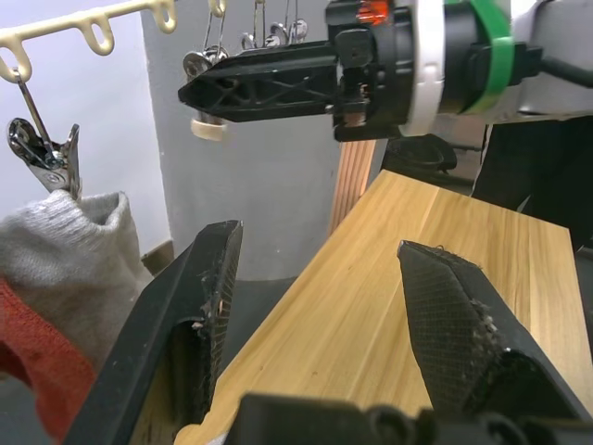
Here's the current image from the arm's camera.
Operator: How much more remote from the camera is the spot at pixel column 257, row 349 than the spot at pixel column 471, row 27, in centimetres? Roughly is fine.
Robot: 19 cm
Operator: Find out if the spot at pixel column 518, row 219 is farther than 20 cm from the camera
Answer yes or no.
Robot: Yes
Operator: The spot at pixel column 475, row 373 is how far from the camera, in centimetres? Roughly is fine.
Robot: 6 cm
